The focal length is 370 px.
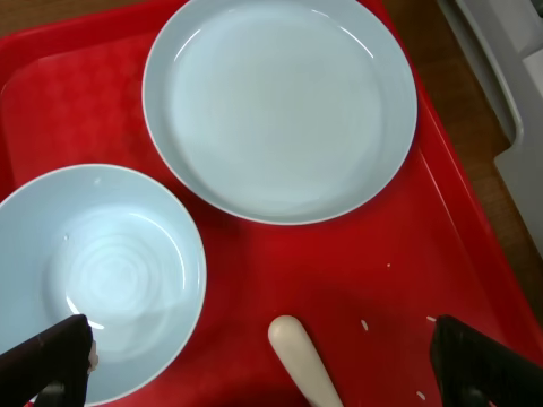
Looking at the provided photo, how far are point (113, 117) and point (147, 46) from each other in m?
0.060

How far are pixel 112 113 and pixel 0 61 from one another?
81 mm

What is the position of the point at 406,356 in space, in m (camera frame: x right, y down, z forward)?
(0.086, 0.097, 0.233)

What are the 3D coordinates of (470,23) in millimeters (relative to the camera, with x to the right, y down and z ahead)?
(140, -128, 260)

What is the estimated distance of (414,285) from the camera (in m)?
0.244

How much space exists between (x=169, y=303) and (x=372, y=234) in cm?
14.0

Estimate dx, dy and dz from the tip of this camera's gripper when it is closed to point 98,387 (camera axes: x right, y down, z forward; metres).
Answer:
(-0.084, 0.059, 0.086)

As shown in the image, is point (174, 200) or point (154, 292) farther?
point (154, 292)

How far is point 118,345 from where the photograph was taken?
215 millimetres

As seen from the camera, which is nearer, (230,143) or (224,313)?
(224,313)

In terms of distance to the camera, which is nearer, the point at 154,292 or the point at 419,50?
the point at 154,292

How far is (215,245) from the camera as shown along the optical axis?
0.237 meters

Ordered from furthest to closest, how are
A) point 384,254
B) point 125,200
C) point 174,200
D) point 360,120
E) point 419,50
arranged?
point 419,50 → point 360,120 → point 384,254 → point 125,200 → point 174,200

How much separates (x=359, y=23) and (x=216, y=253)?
0.197 meters

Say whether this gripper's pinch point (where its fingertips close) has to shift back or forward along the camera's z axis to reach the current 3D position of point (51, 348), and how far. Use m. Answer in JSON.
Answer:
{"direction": "back", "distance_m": 0.019}

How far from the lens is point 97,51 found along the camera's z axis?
0.856ft

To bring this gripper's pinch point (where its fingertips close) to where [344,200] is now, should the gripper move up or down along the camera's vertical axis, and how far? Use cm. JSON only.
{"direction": "up", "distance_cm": 3.6}

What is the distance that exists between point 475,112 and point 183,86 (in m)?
0.221

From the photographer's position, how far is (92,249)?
22.7 centimetres

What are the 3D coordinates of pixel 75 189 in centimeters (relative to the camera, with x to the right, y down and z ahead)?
(-11.1, -0.8, 20.5)

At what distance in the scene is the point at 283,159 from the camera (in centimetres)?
25.4

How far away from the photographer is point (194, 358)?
0.220 metres

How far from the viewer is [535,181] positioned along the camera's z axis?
0.247 meters

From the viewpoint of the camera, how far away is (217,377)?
0.219 m

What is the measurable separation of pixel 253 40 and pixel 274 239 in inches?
5.91

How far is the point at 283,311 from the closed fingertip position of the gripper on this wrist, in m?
0.141

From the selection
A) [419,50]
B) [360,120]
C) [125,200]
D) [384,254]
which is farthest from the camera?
[419,50]
